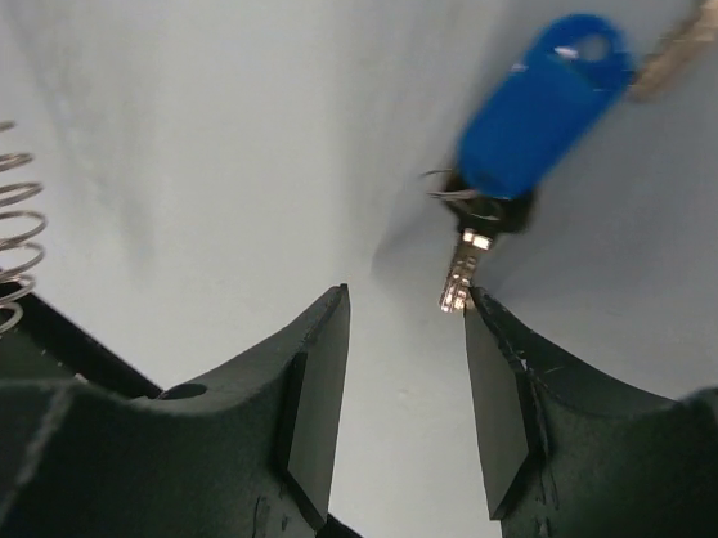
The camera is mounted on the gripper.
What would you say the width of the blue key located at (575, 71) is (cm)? Roughly 2.3 cm.
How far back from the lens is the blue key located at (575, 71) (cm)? Roughly 11.2 cm.
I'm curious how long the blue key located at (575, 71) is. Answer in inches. Roughly 1.9 in.
